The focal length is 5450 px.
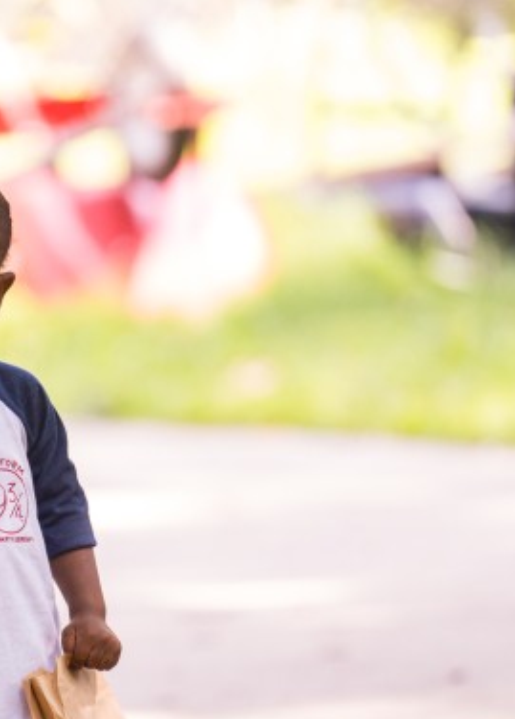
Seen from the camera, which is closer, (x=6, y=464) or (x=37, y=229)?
(x=6, y=464)

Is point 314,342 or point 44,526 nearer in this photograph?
point 44,526

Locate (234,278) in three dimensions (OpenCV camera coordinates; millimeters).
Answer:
(-110, -386, 26196)

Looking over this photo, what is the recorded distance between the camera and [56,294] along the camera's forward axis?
26273 millimetres

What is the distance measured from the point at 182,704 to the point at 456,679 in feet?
2.58

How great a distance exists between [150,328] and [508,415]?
4082 millimetres

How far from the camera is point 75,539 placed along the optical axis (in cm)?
820

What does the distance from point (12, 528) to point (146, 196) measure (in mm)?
18927

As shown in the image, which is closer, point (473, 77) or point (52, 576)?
point (52, 576)

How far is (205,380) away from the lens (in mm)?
23154

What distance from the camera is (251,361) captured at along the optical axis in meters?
23.9

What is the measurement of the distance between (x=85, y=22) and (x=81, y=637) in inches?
1056

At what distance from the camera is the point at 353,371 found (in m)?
23.2

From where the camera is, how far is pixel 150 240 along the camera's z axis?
26458 mm

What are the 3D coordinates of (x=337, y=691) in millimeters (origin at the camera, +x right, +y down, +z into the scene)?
(204, 843, 13858)

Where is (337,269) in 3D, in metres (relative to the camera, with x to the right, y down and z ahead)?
(0.40, -0.45, 26.98)

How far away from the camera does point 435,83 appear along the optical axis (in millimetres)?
34254

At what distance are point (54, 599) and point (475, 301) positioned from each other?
17636 mm

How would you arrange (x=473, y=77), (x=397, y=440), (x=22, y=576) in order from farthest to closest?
(x=473, y=77) → (x=397, y=440) → (x=22, y=576)

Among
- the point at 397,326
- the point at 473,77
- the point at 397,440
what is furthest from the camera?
the point at 473,77

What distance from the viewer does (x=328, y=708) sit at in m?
13.5

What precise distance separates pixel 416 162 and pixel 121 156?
2.81 metres

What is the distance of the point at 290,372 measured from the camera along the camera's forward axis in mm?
23241
